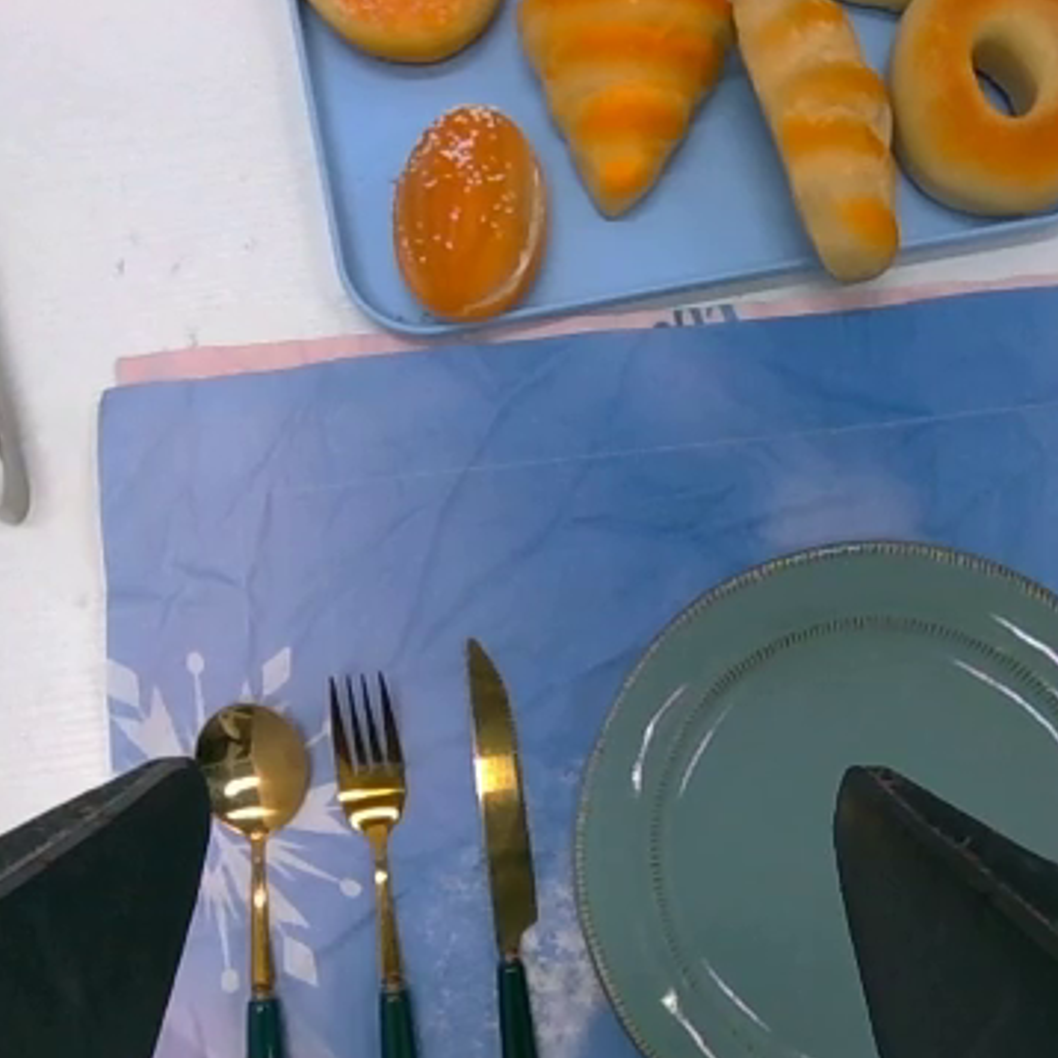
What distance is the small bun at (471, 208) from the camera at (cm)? 40.4 cm
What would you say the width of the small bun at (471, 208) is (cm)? 5.4 cm
